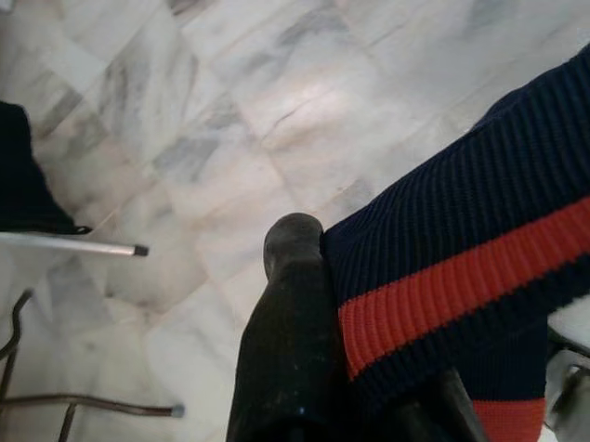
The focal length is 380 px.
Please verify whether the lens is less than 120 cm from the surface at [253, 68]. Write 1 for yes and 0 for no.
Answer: 1
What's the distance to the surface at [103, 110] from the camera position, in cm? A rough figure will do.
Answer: Close to 94 cm.
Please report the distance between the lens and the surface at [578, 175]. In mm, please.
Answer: Close to 66 mm.
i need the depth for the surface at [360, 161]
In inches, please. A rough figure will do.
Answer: The camera is 27 in from the surface at [360, 161].
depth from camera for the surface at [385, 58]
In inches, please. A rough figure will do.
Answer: Estimated at 26 in.
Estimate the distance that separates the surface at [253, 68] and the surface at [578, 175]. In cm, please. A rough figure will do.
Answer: Straight line: 79 cm.
